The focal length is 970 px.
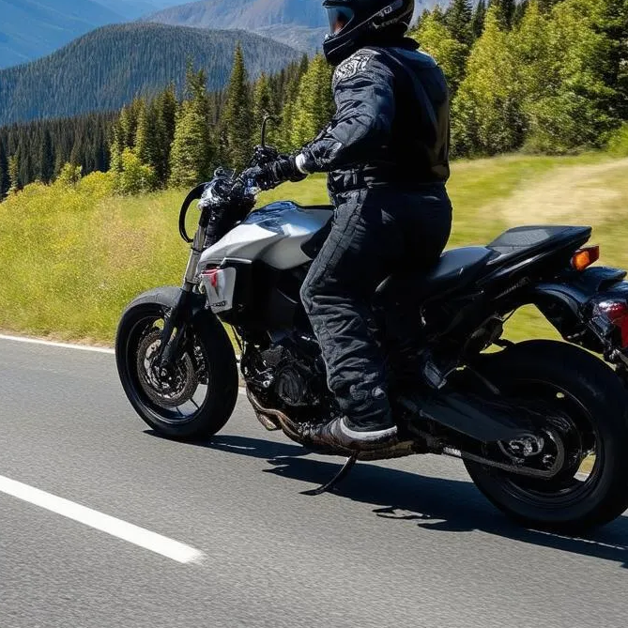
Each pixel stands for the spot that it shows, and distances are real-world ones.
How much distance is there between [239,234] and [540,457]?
6.30 feet

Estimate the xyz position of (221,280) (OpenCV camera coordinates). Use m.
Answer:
(-0.48, -0.18, 5.06)

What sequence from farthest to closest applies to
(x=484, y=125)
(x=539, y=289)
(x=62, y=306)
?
(x=484, y=125)
(x=62, y=306)
(x=539, y=289)

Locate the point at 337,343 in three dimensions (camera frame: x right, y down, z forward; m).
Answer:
(0.11, 0.13, 4.41)

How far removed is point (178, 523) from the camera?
4.45 m

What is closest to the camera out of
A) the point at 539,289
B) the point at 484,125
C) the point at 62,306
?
the point at 539,289

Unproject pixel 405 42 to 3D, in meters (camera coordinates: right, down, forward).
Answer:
(0.42, -1.26, 4.47)

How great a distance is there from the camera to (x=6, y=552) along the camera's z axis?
4.08 meters

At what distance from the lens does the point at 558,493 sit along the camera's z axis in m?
4.25

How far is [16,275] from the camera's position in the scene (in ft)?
42.6

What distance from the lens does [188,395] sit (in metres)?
5.76

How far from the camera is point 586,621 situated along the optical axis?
11.4 ft

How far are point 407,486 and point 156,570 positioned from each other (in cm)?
159

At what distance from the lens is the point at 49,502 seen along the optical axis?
4.72m

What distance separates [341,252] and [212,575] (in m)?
1.49

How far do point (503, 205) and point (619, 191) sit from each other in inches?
67.1

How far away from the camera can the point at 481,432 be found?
4184mm

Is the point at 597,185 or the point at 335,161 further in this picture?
the point at 597,185

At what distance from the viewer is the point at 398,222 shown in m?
4.27

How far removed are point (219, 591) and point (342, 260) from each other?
1524 mm

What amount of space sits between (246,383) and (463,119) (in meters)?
57.3

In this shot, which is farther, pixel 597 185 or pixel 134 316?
pixel 597 185

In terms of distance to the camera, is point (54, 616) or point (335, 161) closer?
point (54, 616)
